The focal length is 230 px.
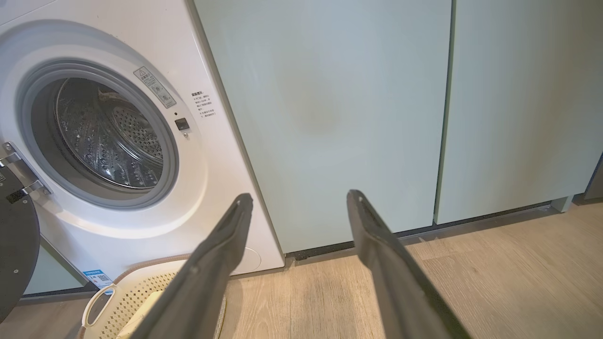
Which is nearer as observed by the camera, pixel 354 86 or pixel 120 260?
pixel 354 86

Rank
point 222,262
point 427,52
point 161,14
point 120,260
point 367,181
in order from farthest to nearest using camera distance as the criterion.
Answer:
point 120,260 > point 367,181 > point 427,52 > point 161,14 > point 222,262

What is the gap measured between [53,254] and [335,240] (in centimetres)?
78.3

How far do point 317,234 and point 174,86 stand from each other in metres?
0.46

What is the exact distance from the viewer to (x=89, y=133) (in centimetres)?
51.6

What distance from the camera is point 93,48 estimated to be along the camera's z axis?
37.5 cm

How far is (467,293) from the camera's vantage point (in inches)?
20.63

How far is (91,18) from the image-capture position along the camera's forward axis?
0.34 metres

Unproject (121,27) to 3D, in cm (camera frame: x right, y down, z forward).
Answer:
(-28.3, -22.8, 35.1)

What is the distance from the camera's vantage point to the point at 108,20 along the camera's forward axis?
0.34 metres

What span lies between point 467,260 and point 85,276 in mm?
1083

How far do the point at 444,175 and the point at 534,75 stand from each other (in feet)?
0.86

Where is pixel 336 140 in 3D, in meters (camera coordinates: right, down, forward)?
(0.076, -0.060, 0.470)

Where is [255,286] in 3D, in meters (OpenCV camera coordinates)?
(-0.124, 0.333, 0.651)

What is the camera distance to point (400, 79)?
16.53 inches

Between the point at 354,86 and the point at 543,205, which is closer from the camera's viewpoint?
the point at 354,86

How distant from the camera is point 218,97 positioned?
414 millimetres

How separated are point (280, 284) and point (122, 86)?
59.4 cm

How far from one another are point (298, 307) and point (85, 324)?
48.1cm

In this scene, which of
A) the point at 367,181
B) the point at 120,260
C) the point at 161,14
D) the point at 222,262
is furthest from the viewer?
the point at 120,260

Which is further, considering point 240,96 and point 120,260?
point 120,260

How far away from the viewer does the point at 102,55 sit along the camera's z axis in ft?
1.25

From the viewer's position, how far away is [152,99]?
42.4 cm
